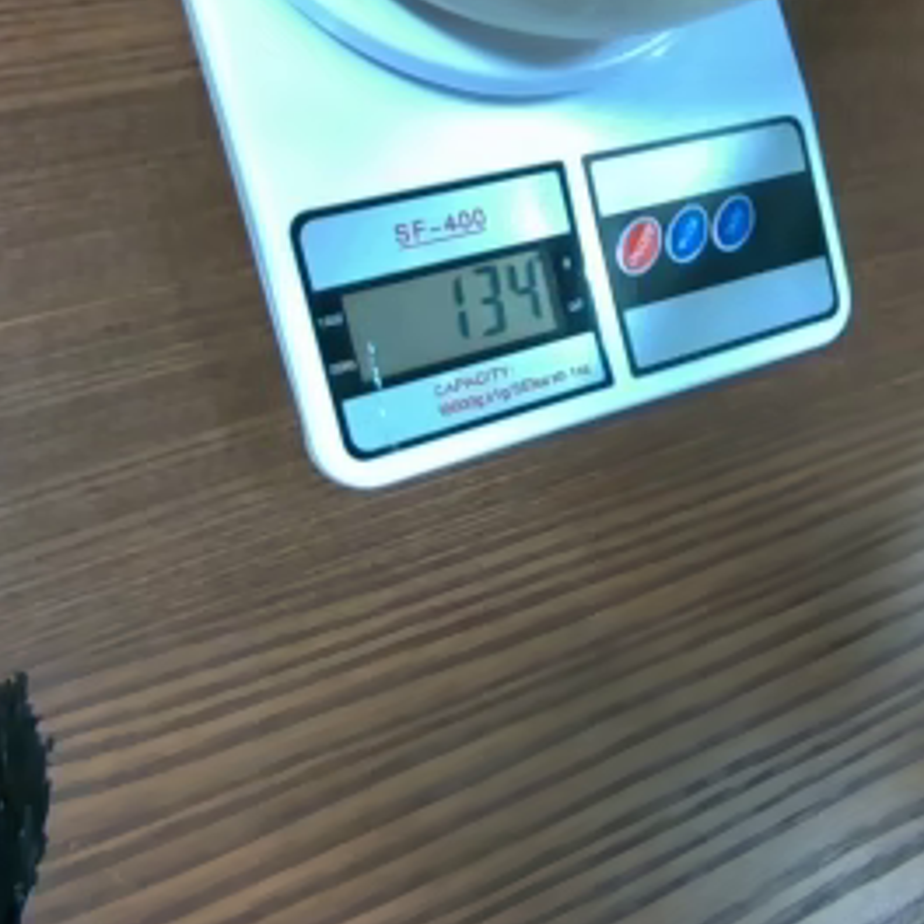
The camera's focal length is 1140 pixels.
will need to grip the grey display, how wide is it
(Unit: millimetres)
20

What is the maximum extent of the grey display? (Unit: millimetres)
48

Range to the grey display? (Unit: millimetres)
260

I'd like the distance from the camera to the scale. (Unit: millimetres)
270

